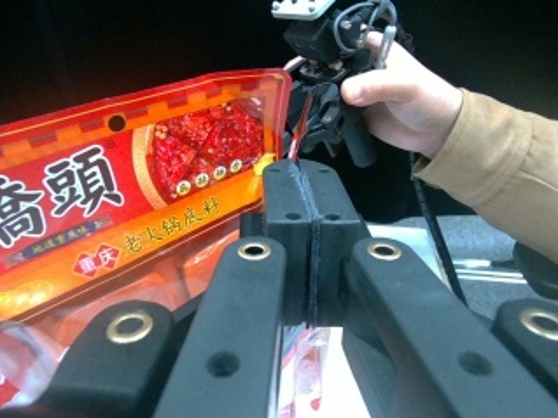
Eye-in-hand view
* **sensor-to-spot at x=254, y=266 distance:** 7.5 cm
* **the spot at x=49, y=222 distance from lens:** 17.1 cm
* **which farther the spot at x=137, y=181 or the spot at x=235, y=266:** the spot at x=137, y=181
* **distant one of the spot at x=168, y=259, the spot at x=499, y=70:** the spot at x=499, y=70
* **range to the spot at x=436, y=158:** 35.9 cm
